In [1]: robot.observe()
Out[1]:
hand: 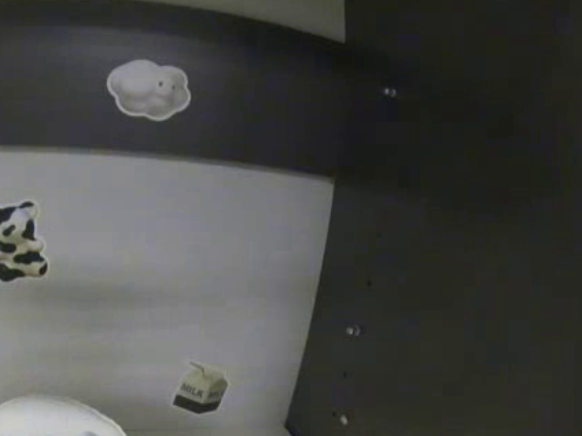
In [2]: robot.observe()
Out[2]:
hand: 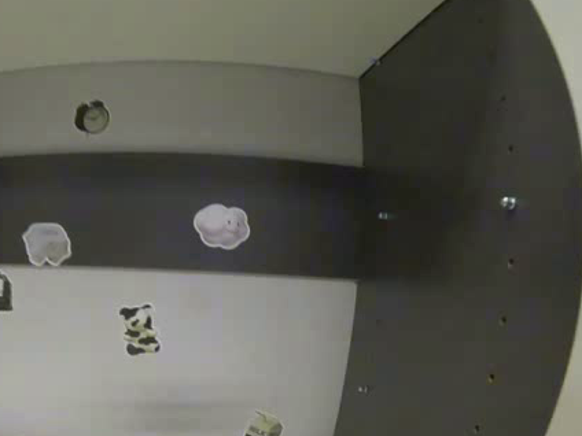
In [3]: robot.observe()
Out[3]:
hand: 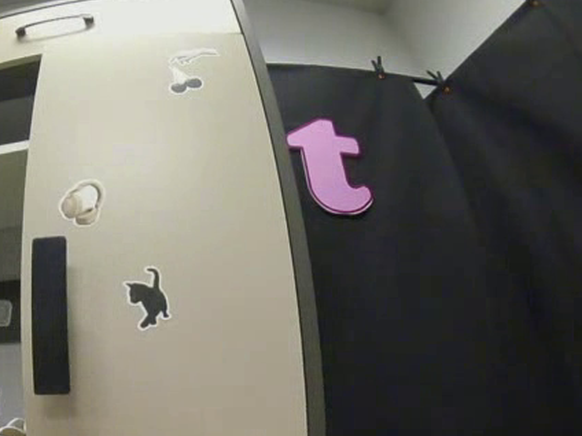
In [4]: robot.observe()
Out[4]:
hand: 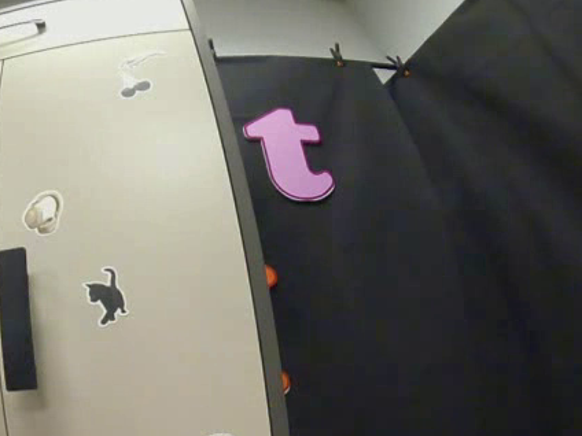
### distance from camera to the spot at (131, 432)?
roughly 33.3 cm

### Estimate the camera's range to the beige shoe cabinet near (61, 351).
roughly 34.5 cm

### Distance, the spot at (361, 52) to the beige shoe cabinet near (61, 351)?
roughly 194.4 cm

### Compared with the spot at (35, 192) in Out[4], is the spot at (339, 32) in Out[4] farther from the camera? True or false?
true

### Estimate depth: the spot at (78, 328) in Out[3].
roughly 34.0 cm

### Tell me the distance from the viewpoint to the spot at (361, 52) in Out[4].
roughly 190.0 cm

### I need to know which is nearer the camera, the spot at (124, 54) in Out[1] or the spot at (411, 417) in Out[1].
the spot at (411, 417) in Out[1]

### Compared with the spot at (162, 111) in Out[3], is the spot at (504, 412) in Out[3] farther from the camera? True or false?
true

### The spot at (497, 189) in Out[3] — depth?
roughly 97.3 cm

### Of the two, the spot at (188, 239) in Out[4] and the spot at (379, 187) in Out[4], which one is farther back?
the spot at (379, 187) in Out[4]

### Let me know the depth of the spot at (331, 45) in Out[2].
roughly 38.7 cm

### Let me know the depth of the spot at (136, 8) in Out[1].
roughly 24.8 cm

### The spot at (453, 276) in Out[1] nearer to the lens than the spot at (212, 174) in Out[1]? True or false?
true

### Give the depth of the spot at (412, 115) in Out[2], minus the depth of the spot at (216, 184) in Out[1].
6.3 cm

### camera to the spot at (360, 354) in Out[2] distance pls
roughly 39.5 cm

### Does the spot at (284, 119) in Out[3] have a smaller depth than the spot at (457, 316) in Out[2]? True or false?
false

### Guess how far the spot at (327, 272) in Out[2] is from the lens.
roughly 42.6 cm

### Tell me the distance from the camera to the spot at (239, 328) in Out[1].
roughly 29.6 cm

